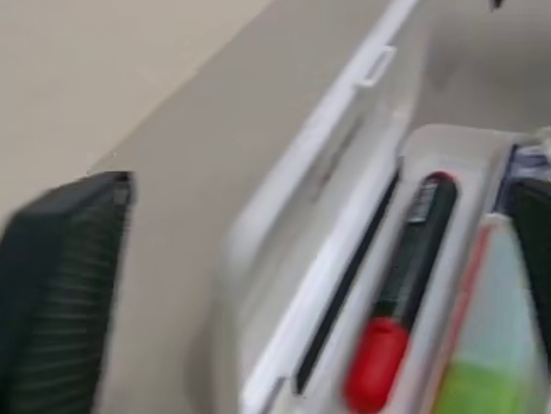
<question>Could you estimate how far pixel (x=361, y=338) is from the camera? (in cm)</question>
<answer>24.8</answer>
<question>Could you estimate how far pixel (x=338, y=201) is from the camera? (in cm)</question>
<answer>26.1</answer>
<question>Could you estimate how far pixel (x=161, y=143) is from the camera? (in cm)</question>
<answer>39.6</answer>
